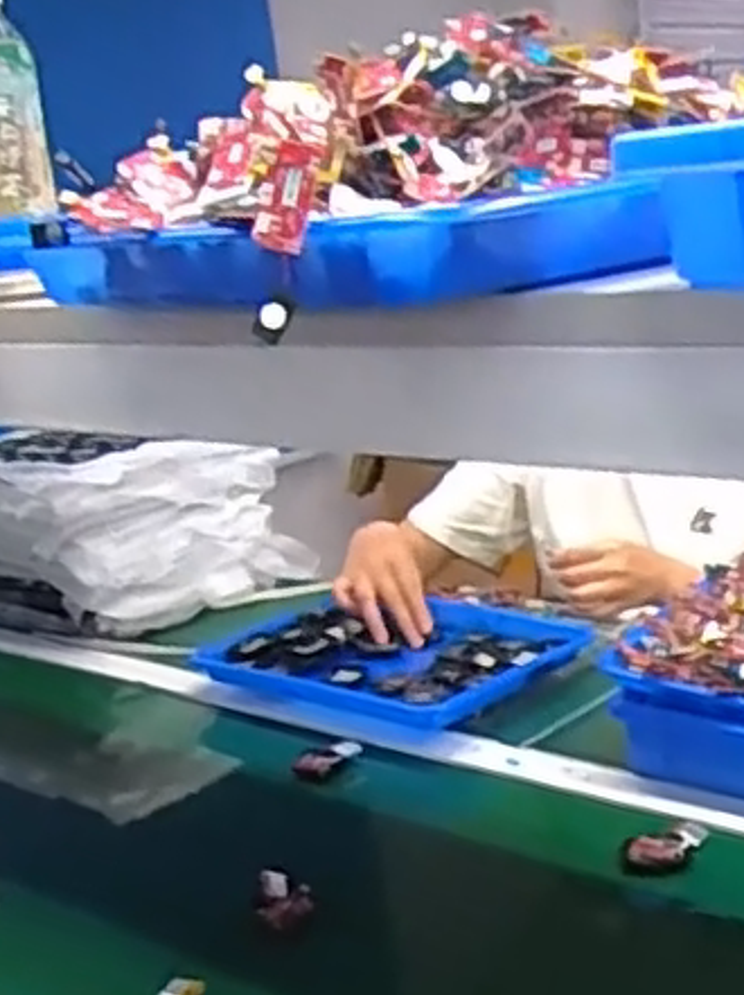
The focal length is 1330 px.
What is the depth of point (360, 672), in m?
1.28
